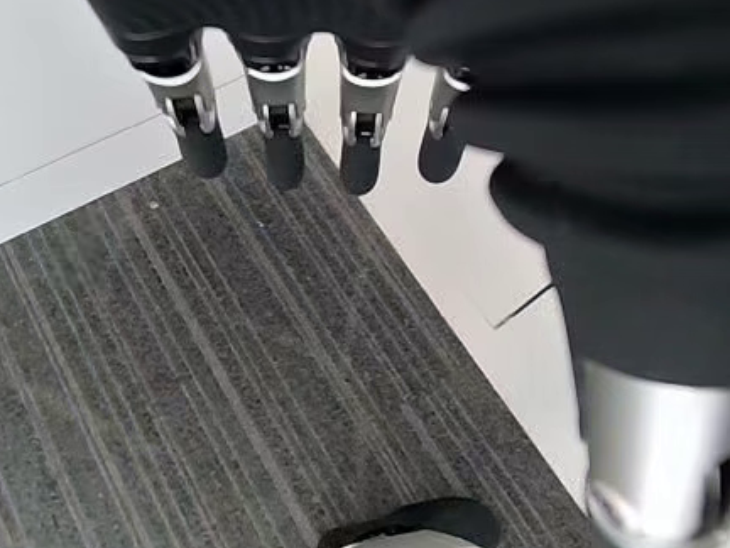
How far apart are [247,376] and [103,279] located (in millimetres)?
228

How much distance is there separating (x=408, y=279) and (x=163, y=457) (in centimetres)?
35.9

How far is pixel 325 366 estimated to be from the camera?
638mm

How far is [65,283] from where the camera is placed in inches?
26.44

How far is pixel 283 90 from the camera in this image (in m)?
0.15

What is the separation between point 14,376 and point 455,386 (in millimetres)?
525

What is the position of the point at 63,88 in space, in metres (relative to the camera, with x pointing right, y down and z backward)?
(-0.278, -0.170, -0.496)

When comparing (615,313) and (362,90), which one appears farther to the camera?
(362,90)

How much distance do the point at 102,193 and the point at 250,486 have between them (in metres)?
0.42

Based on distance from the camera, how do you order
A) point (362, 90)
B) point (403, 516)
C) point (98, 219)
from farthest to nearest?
point (98, 219) > point (403, 516) > point (362, 90)

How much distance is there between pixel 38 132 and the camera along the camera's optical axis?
1.737 ft

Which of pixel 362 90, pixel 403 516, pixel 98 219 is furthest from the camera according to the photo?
pixel 98 219

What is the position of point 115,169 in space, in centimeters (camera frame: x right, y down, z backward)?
(-31.0, -12.9, -66.6)

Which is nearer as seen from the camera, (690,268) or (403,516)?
(690,268)

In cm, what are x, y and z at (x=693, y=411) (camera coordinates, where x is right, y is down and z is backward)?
(3.7, 1.6, -6.0)

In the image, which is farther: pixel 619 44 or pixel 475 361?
pixel 475 361

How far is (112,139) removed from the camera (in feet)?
1.97

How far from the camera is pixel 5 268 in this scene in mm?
676

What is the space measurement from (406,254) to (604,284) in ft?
2.05

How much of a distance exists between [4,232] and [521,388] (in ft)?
2.07

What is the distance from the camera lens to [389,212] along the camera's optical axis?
2.229ft

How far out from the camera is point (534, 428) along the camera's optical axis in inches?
22.80

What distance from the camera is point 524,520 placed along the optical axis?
1.836 feet
